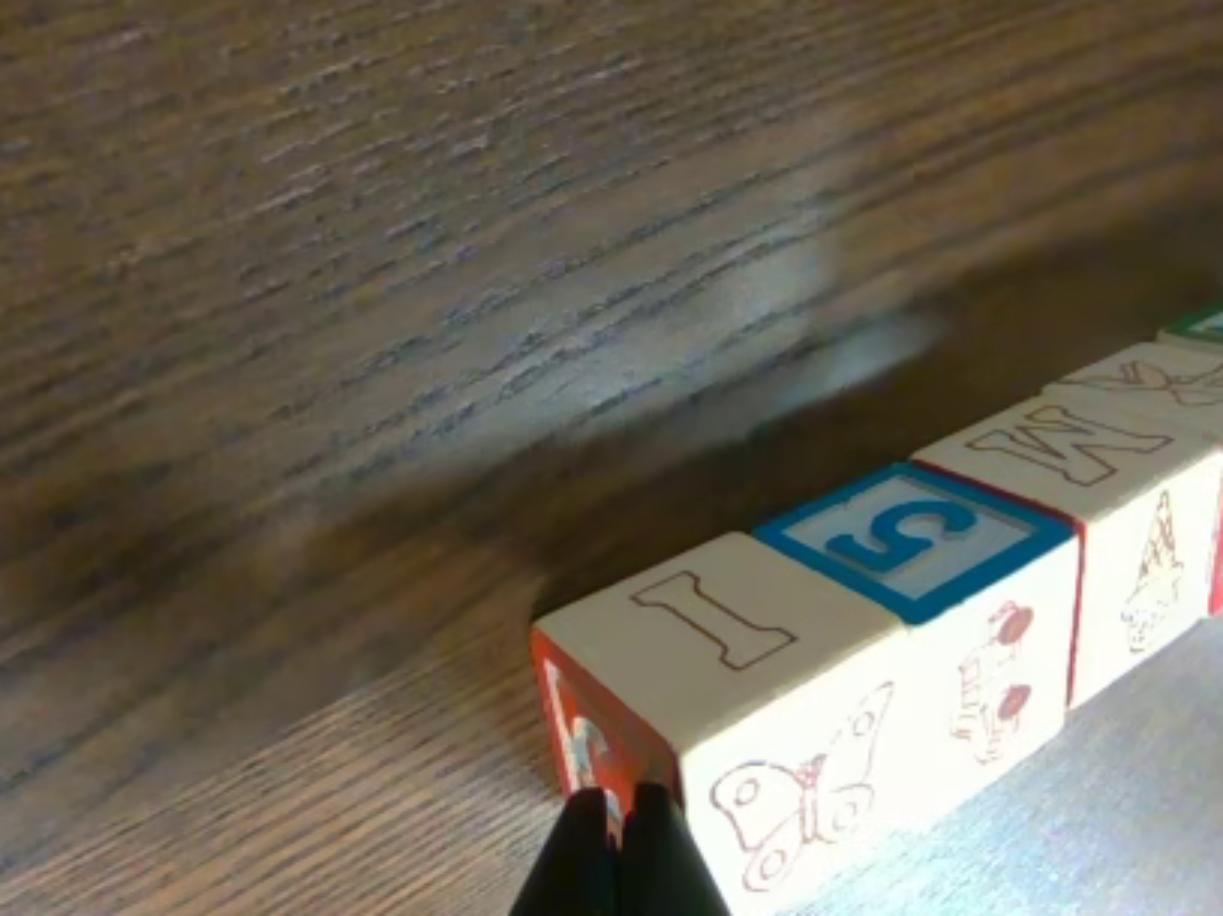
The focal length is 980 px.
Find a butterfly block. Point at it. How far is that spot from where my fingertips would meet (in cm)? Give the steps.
Where the fingertips would meet: pixel (618, 837), depth ≈ 9.5 cm
Butterfly block: pixel (1095, 464), depth ≈ 13.0 cm
Ahead = object depth - fingertip depth = 13.0 - 9.5 = 3.5 cm
Right of the fingertips ≈ 6.4 cm
Down from the fingertips ≈ -3.7 cm
Straight-line distance = √(ahead² + right² + down²) = √(3.5² + 6.4² + (-3.7)²) = 8.2 cm
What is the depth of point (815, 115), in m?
0.11
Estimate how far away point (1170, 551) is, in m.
0.13
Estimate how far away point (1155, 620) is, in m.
0.13
